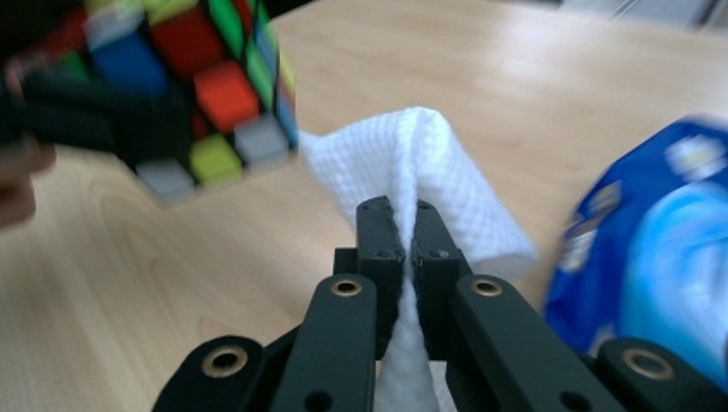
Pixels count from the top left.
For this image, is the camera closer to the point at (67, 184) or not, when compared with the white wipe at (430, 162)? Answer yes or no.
No.

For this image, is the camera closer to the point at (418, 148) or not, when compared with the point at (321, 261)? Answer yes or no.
Yes.

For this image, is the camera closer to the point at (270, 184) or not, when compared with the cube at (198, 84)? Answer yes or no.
No.

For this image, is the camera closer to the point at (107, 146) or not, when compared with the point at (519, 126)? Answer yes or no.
Yes.

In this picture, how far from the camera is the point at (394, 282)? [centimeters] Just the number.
7.7

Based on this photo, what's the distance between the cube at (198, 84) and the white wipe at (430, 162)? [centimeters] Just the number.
7.2

